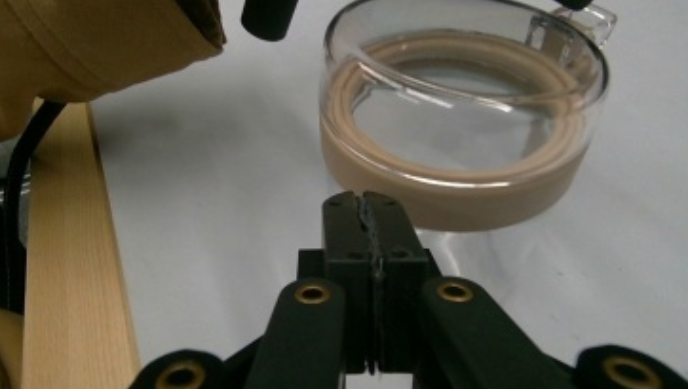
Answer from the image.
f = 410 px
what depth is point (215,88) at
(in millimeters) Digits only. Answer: 297
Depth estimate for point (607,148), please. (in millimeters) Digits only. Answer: 237
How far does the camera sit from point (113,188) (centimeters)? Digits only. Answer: 23.6
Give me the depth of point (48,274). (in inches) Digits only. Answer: 7.9
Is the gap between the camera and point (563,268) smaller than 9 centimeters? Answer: No.
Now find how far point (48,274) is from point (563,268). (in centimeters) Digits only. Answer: 24.8
